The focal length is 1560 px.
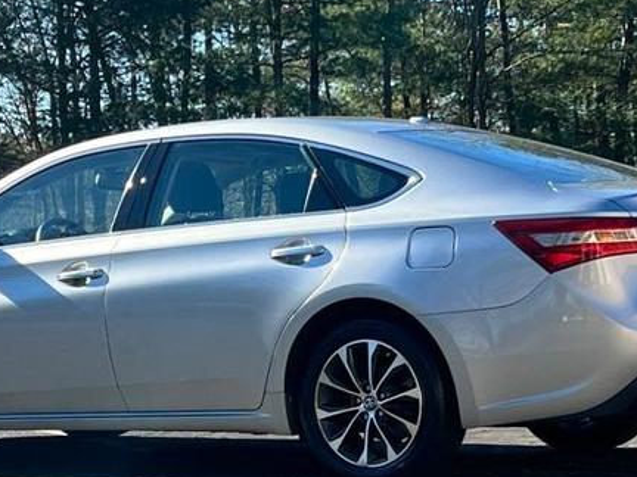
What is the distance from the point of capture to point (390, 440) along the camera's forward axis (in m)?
6.71

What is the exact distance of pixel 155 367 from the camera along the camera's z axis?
7.22 m

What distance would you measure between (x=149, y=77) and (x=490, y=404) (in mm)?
35659

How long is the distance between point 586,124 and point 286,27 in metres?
8.92

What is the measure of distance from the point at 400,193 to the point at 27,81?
1343 inches

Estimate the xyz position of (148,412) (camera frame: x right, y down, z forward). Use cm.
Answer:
(-80, 82, 728)

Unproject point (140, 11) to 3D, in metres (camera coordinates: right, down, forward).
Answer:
(-4.42, -5.65, 38.92)

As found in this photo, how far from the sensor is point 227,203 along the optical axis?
24.2 feet

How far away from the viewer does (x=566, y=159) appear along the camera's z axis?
23.8ft

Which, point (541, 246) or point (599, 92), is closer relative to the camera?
point (541, 246)

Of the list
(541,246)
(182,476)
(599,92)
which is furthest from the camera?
(599,92)

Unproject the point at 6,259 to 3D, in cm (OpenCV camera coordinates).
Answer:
(-157, 11, 780)

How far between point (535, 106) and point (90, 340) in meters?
36.6

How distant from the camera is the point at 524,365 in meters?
6.44

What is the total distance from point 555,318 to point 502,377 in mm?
334

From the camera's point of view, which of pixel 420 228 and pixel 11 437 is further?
pixel 11 437

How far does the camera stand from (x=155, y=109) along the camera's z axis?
135 ft

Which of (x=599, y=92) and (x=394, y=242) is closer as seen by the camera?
(x=394, y=242)

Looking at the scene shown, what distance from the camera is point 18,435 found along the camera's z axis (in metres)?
9.86

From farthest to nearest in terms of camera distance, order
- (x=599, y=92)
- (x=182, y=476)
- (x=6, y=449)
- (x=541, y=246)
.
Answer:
(x=599, y=92)
(x=6, y=449)
(x=182, y=476)
(x=541, y=246)

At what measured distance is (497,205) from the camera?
6.60 m

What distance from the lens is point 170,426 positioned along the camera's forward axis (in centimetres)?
724

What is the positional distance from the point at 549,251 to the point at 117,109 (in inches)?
1395
